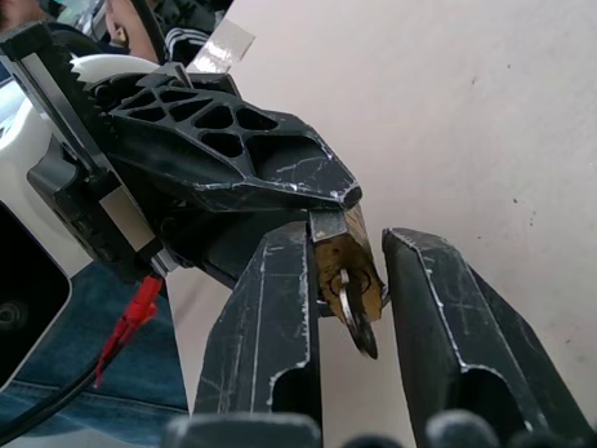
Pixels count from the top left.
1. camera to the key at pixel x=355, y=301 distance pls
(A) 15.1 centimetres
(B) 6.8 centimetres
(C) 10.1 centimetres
(C)
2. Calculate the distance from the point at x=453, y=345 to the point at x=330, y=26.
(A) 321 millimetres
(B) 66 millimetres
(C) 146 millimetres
(A)
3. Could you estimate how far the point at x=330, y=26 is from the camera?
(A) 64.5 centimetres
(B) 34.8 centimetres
(B)
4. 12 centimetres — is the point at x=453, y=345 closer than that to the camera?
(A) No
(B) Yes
(B)
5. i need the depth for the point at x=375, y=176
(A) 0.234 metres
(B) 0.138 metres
(A)
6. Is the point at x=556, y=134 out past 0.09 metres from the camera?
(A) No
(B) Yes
(B)
